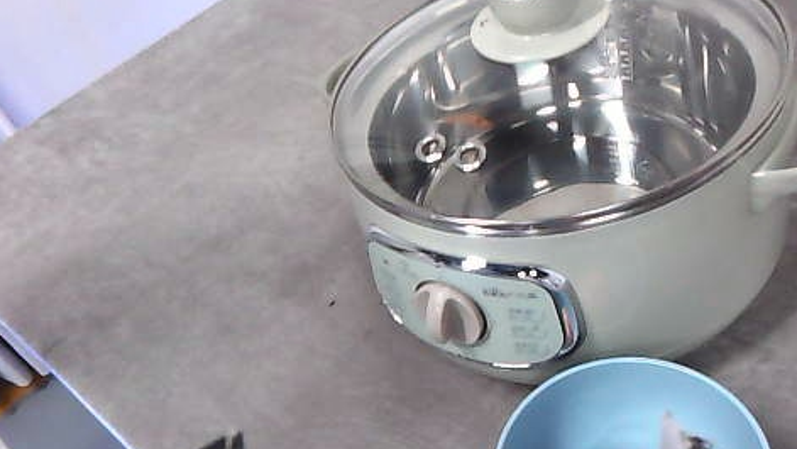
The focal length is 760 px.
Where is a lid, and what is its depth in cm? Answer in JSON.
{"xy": [569, 90], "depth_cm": 47.5}
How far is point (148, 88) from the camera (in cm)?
78.4
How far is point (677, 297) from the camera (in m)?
0.367
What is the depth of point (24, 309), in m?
0.589
